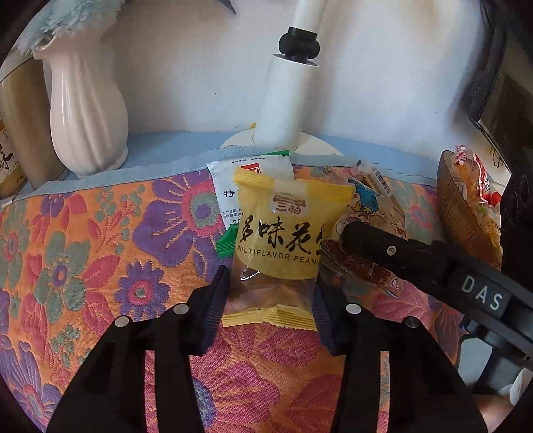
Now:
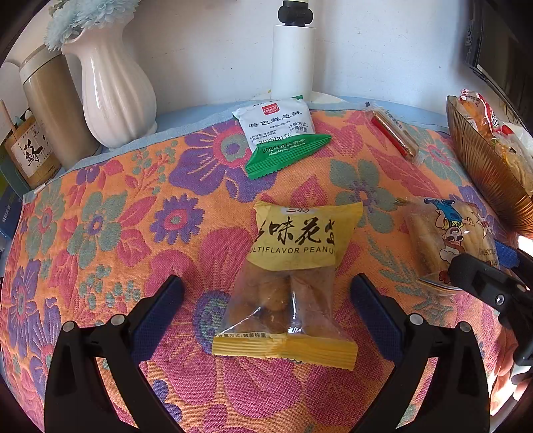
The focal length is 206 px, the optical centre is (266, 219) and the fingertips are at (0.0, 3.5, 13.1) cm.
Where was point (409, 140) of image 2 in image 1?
[394, 206]
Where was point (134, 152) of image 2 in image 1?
[98, 190]
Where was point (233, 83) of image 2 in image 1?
[215, 110]
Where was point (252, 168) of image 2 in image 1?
[222, 247]
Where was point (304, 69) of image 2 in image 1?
[297, 114]
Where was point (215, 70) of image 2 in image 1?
[198, 93]
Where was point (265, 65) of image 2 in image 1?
[254, 94]
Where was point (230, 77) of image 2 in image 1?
[213, 104]
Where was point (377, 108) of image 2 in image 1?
[368, 168]
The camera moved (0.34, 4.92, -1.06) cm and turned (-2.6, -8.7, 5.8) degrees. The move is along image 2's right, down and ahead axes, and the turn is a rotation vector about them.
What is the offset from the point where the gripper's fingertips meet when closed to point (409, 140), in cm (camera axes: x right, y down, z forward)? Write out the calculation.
Same point in image 1: (394, 206)
Lens distortion: too large to triangulate
Estimated depth ≈ 16.3 cm
Right of the camera ≈ 14.7 cm
Down from the camera ≈ -8.1 cm
From the fingertips = (right, down, depth) - fingertips = (14.7, -8.1, 16.3) - (0.0, 3.5, 13.1) = (14.7, -11.6, 3.2) cm
Between the fingers? no
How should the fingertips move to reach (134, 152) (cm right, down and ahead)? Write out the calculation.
Same point in image 1: (98, 190)
Lens distortion: too large to triangulate
Estimated depth ≈ 17.1 cm
Right of the camera ≈ -13.6 cm
Down from the camera ≈ -6.8 cm
From the fingertips = (right, down, depth) - fingertips = (-13.6, -6.8, 17.1) - (0.0, 3.5, 13.1) = (-13.6, -10.3, 4.0) cm
Between the fingers? no
